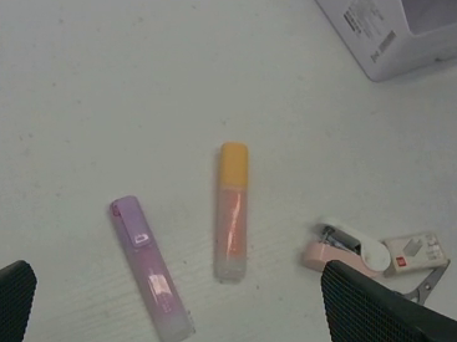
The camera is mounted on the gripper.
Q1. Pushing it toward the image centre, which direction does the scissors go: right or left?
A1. Left

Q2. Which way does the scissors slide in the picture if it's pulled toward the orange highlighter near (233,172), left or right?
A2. Left

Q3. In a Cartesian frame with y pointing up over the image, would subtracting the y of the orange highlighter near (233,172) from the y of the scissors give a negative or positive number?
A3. Negative

